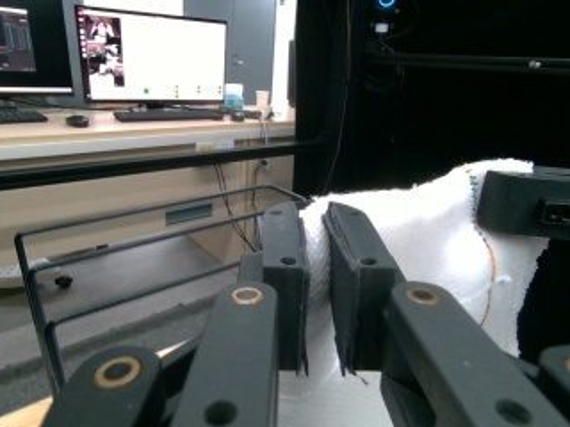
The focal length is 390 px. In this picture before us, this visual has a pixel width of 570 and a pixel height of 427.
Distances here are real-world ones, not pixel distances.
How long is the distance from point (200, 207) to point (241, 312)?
157.9cm

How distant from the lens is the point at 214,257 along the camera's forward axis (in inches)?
78.38

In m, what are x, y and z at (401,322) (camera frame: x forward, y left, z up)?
(0.064, -0.019, -0.018)

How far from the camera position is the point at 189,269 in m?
1.87

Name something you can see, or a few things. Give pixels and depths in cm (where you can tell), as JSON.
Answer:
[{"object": "wooden desk", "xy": [73, 134], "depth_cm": 120.6}, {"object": "rack", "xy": [116, 258]}]

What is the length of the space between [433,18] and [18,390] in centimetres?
176.1

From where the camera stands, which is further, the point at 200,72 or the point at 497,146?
the point at 200,72

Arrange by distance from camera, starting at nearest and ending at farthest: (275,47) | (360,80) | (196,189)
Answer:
(360,80), (196,189), (275,47)

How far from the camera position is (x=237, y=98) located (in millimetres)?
1925

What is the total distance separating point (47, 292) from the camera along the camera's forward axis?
5.276ft

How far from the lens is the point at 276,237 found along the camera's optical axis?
0.09 m

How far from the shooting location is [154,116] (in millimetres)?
1502

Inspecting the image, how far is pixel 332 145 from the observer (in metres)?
1.47

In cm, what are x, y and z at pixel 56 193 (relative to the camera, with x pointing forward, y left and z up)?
(123.8, 75.1, 6.7)

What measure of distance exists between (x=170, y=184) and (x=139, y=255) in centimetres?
65.3

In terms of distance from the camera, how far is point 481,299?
16.4 centimetres

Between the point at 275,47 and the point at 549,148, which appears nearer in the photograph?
the point at 549,148

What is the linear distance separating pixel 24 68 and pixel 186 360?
1694 mm
